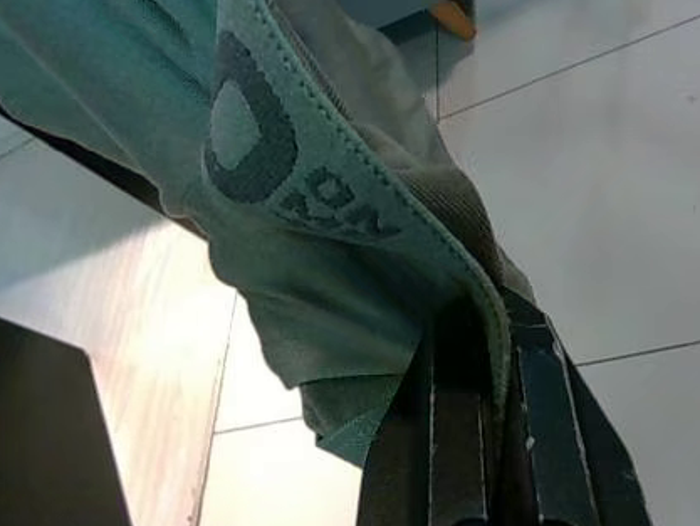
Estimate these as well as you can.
Depth estimate for the spot at pixel x=148, y=118, please. Measure in millimeters. about 132 millimetres
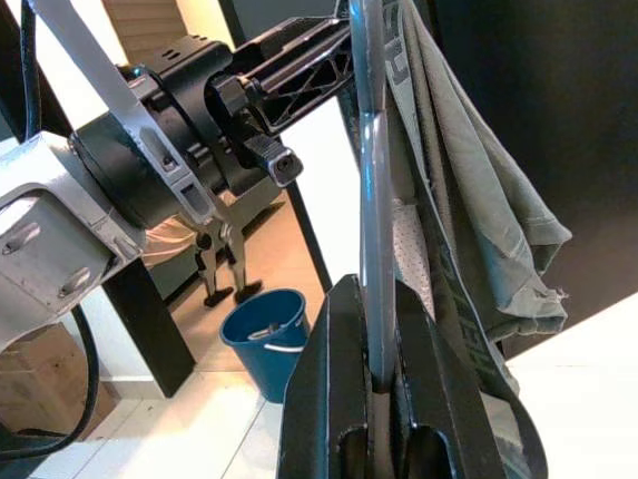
Depth estimate for the spot at pixel x=393, y=431, please. Measure in millimeters. about 71 millimetres
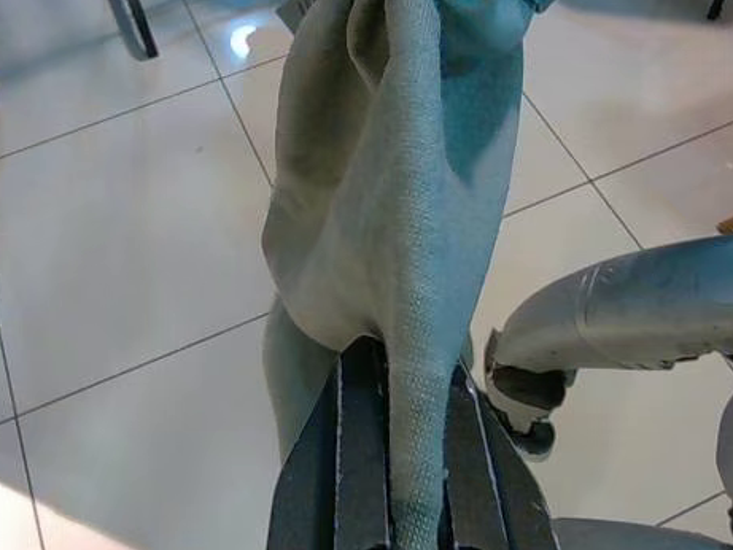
Depth estimate for the spot at pixel x=420, y=202, please. Measure in millimeters. about 77 millimetres
